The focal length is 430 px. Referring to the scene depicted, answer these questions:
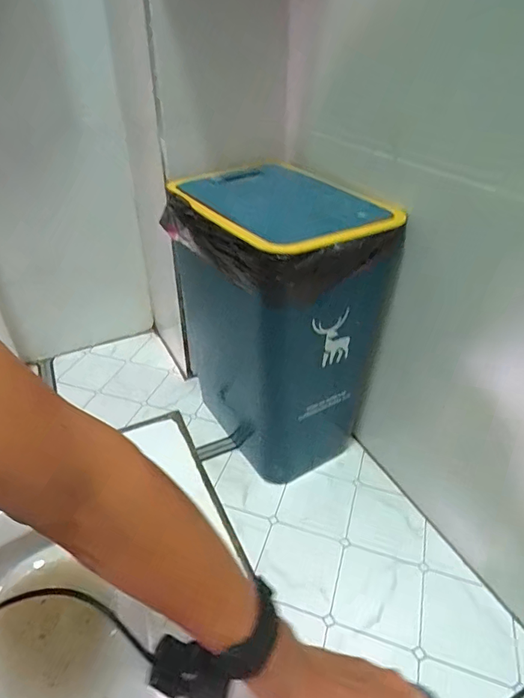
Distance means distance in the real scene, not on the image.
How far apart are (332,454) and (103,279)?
0.485 metres

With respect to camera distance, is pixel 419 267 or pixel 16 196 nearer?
pixel 419 267

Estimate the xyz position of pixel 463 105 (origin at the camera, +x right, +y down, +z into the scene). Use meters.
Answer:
(0.136, -0.165, 0.292)

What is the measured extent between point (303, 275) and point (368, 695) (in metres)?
0.341

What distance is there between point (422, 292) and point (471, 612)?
34.2 centimetres

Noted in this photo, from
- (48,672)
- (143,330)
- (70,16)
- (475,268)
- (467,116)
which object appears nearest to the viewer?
(467,116)

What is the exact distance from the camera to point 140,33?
0.484 m

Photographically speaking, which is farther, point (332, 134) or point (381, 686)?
point (332, 134)

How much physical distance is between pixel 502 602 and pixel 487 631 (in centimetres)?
3.9

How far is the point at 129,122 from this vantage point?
0.606 meters

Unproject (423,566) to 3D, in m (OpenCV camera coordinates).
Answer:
(0.182, 0.245, 0.487)

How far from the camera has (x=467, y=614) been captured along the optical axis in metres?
0.446

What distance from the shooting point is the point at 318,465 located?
1.960 ft

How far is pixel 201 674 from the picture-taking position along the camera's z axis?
317mm

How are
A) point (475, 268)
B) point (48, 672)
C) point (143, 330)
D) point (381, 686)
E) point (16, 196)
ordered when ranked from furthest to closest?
point (143, 330), point (16, 196), point (48, 672), point (475, 268), point (381, 686)

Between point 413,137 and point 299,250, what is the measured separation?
147 millimetres

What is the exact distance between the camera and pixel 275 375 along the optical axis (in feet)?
1.657

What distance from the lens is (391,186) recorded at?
0.471 metres

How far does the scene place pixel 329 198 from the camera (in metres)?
0.485

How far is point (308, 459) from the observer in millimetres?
593

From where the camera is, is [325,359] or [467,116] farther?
[325,359]

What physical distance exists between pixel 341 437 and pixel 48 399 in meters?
0.419

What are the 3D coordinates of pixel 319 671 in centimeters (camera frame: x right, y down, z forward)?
(4.6, 25.5, 34.3)
